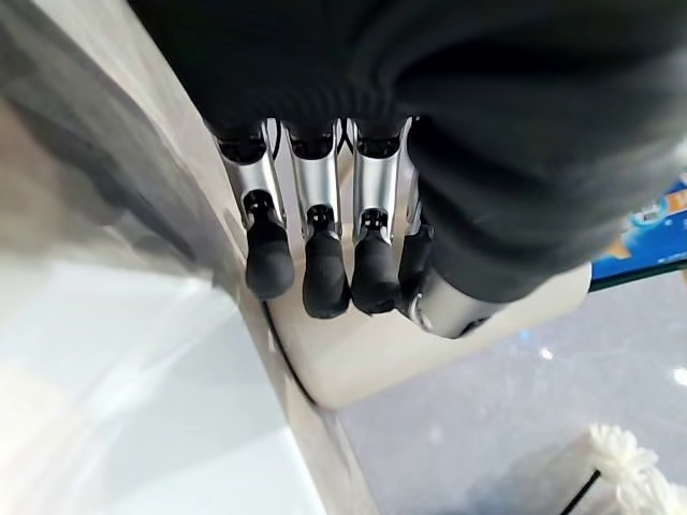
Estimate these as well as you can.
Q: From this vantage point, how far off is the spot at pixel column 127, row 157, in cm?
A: around 10.2 cm
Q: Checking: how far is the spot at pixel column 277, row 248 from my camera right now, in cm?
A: around 12.1 cm
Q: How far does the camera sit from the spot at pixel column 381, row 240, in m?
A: around 0.137 m
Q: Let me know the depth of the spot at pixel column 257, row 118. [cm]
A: around 7.6 cm
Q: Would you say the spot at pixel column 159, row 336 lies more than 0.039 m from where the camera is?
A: yes
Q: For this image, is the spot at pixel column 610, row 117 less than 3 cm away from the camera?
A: no
